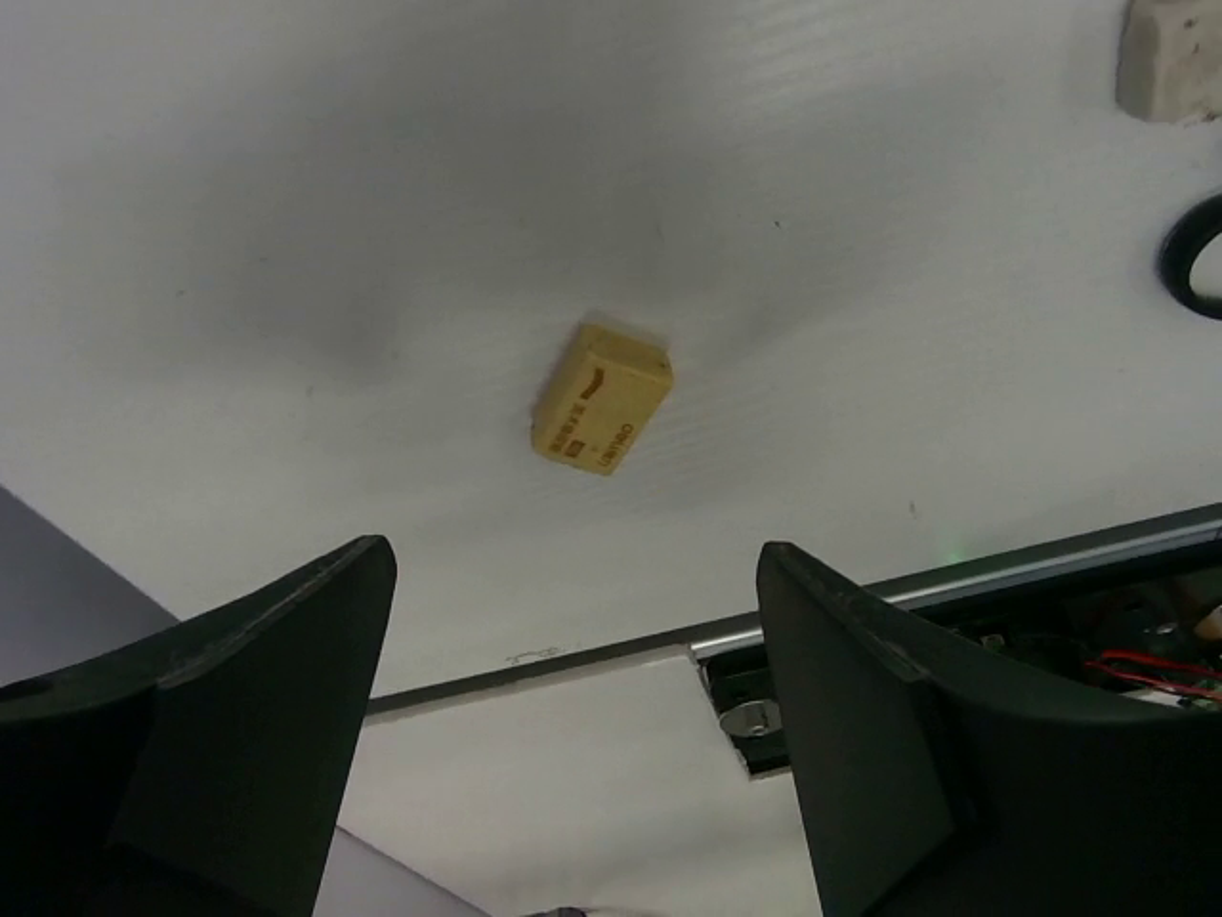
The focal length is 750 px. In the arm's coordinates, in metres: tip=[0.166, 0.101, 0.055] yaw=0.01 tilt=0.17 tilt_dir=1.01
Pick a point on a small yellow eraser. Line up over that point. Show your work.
Small yellow eraser: at (613, 381)
Going straight down, the gripper lands at: (567, 438)
Offset right in the image ≈ 0.010 m
Offset up in the image ≈ 0.016 m
Image right, in the arm's axes = (cos(yaw), sin(yaw)) = (cos(0.01), sin(0.01)) = (1.000, 0.010)
Image up, in the arm's axes = (-sin(yaw), cos(yaw)) = (-0.010, 1.000)
Move = offset right · image right + offset up · image up = 0.010 · (1.000, 0.010) + 0.016 · (-0.010, 1.000) = (0.010, 0.016) m
Goal = tip + move = (0.166, 0.101) + (0.010, 0.016) = (0.176, 0.117) m
Length of the move = √(0.010² + 0.016²) = 0.019 m
Lined up to begin with (within 0.02 m)? 0.019 < 0.02, so yes
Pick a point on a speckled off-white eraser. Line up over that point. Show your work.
Speckled off-white eraser: at (1169, 77)
Going straight down, the gripper lands at: (567, 438)
Offset right in the image ≈ 0.109 m
Offset up in the image ≈ 0.076 m
Image right, in the arm's axes = (cos(yaw), sin(yaw)) = (cos(0.01), sin(0.01)) = (1.000, 0.010)
Image up, in the arm's axes = (-sin(yaw), cos(yaw)) = (-0.010, 1.000)
Move = offset right · image right + offset up · image up = 0.109 · (1.000, 0.010) + 0.076 · (-0.010, 1.000) = (0.108, 0.077) m
Goal = tip + move = (0.166, 0.101) + (0.108, 0.077) = (0.274, 0.178) m
Length of the move = √(0.108² + 0.077²) = 0.133 m
Lined up to begin with (within 0.02 m)? 0.133 ≥ 0.02, so no
